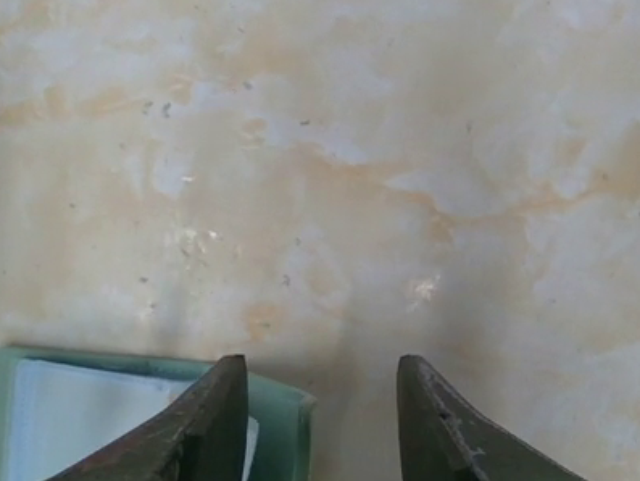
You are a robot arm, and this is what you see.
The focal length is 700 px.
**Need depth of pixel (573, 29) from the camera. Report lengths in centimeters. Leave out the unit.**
19.0

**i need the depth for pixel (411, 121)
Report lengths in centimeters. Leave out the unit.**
20.2

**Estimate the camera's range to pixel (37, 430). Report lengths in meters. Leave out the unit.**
0.227

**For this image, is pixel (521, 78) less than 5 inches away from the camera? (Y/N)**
N

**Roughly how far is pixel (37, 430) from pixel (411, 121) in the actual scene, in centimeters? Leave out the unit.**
15.4

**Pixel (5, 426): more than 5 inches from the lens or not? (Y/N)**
Y

